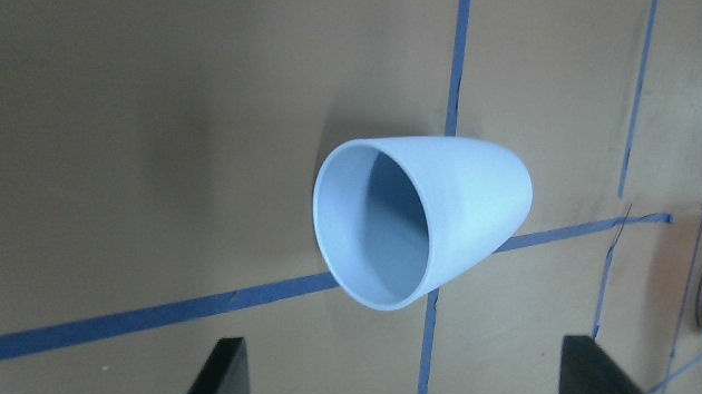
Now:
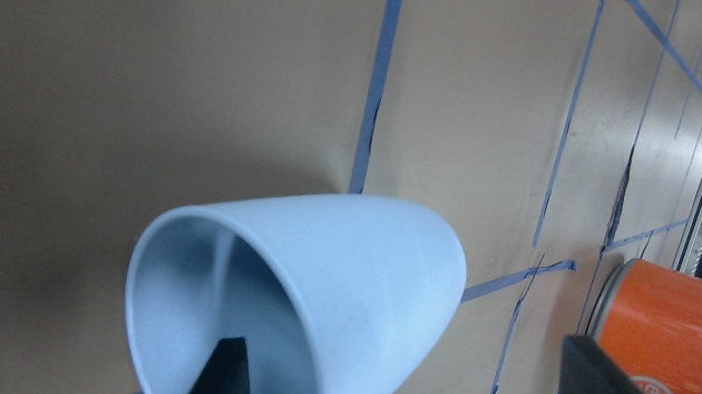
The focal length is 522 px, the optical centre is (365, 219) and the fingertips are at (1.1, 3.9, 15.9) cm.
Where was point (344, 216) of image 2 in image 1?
[445, 147]
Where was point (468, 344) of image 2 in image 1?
[562, 280]
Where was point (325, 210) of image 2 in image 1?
[433, 144]
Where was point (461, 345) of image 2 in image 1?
[555, 280]
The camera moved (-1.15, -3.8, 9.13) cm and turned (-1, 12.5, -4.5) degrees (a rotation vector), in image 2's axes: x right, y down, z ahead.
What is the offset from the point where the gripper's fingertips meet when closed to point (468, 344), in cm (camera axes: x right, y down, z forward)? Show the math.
In image 1: (562, 280)
Lens distortion: small
With the camera's turn undone = (562, 280) rotated by (1, -12.5, 4.5) degrees = (435, 278)
Disparity in y = 278 - 344 = -66 px
Pixels from centre = 278 - 219 = 59 px
Depth = (focal length * move down - pixels from centre * move ahead) / disparity = (522 * (-3.8) - 59 * 9.13) / (-66) = (-1983.6 - 538.67) / (-66) = -2522.27 / (-66) = 38.2 cm
Right of the camera = (x - centre x) * depth / focal length = (468 - 365) * 38.2 / 522 = 7.5 cm
Down from the camera = (y - centre y) * depth / focal length = (344 - 219) * 38.2 / 522 = 9.1 cm
Offset = (right, down, depth) - fingertips = (7.5, 9.1, 38.2) - (1.1, 3.9, 15.9) = (6.4, 5.2, 22.3) cm
Is that point where the fingertips would close? no
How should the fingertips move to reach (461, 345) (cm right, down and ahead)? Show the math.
In image 1: (555, 280)
Lens distortion: small
With the camera's turn undone = (555, 280) rotated by (1, -12.5, 4.5) degrees = (429, 277)
Disparity in y = 277 - 345 = -68 px
Pixels from centre = 277 - 219 = 58 px
Depth = (focal length * move down - pixels from centre * move ahead) / disparity = (522 * (-3.8) - 58 * 9.13) / (-68) = (-1983.6 - 529.54) / (-68) = -2513.14 / (-68) = 37.0 cm
Right of the camera = (x - centre x) * depth / focal length = (461 - 365) * 37.0 / 522 = 6.8 cm
Down from the camera = (y - centre y) * depth / focal length = (345 - 219) * 37.0 / 522 = 8.9 cm
Offset = (right, down, depth) - fingertips = (6.8, 8.9, 37.0) - (1.1, 3.9, 15.9) = (5.7, 5.0, 21.1) cm
Is that point where the fingertips would close? no
